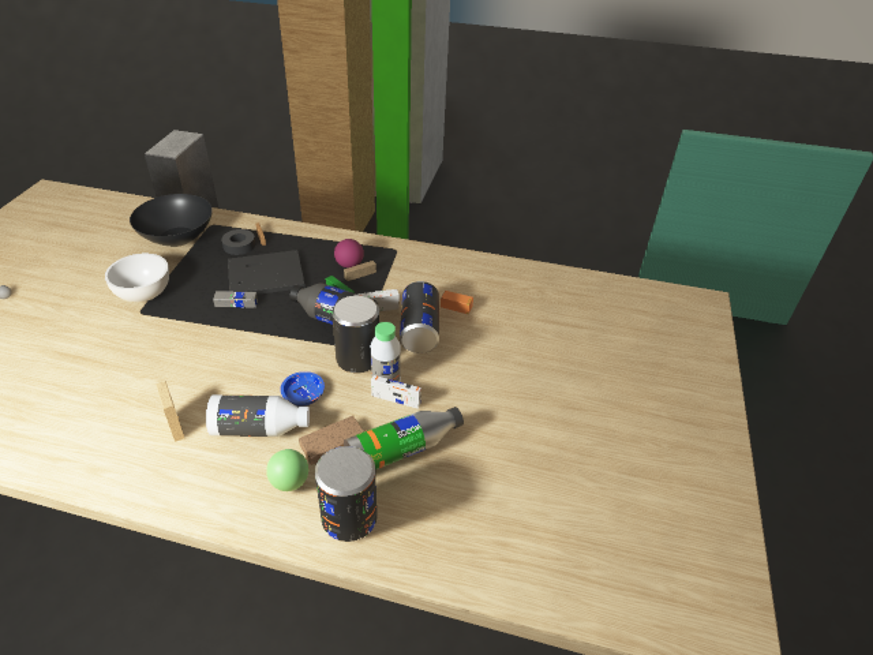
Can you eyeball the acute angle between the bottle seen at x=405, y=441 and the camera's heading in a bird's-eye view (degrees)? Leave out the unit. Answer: 60
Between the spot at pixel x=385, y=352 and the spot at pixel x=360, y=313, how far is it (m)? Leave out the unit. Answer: 0.077
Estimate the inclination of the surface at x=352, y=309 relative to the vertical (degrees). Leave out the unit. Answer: 90
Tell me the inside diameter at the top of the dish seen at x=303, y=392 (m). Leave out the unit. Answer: 0.059
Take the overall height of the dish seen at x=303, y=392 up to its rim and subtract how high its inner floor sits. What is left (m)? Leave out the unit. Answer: 0.011
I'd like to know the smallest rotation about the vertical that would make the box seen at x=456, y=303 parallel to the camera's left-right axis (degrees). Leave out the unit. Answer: 20
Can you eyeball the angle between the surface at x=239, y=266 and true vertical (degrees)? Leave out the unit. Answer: 90
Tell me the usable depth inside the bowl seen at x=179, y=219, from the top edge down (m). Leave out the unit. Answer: 0.054
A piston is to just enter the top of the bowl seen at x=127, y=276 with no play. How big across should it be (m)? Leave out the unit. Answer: 0.100
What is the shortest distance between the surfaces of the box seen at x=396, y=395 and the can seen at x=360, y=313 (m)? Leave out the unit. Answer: 0.040
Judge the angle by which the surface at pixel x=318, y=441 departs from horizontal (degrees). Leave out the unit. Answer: 0
